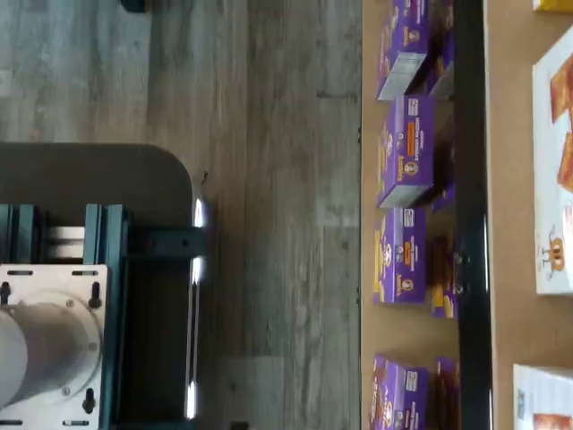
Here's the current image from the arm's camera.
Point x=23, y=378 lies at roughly 44.6 cm from the camera.
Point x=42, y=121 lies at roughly 107.9 cm from the camera.
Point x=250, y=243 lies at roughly 104.3 cm from the camera.
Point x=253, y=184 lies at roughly 106.2 cm from the camera.
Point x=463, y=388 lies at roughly 36.6 cm from the camera.
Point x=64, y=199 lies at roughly 70.9 cm from the camera.
